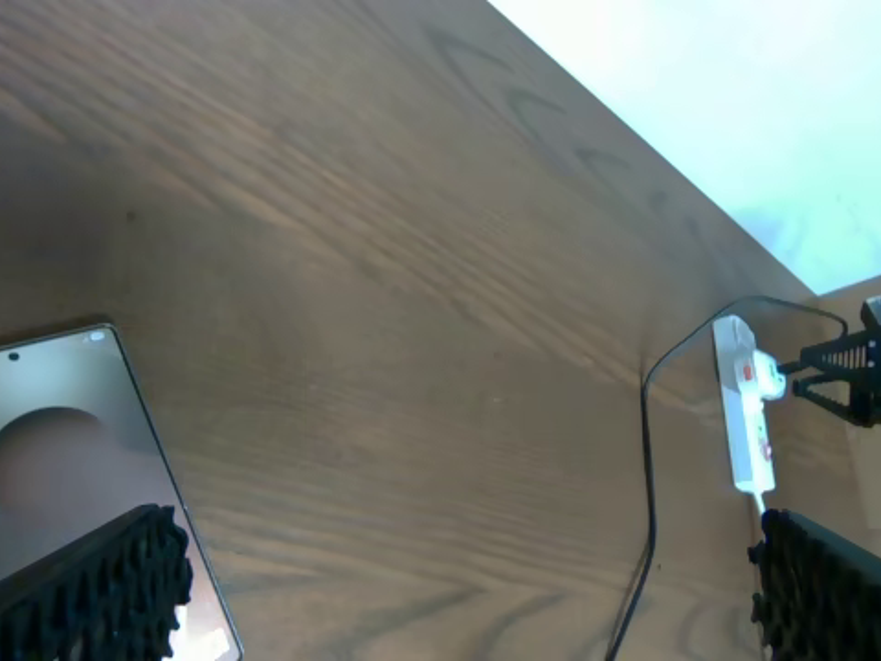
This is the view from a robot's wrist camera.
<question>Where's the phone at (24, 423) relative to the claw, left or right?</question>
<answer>left</answer>
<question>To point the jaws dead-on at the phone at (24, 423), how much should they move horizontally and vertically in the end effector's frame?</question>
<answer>18 centimeters to the left and 6 centimeters down</answer>
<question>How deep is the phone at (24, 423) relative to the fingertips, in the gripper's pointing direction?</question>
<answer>13 centimeters</answer>
